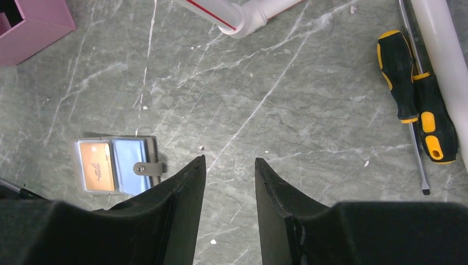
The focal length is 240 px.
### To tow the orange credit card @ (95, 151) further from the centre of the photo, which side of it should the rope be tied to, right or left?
left

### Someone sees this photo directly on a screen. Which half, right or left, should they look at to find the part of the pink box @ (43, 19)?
left

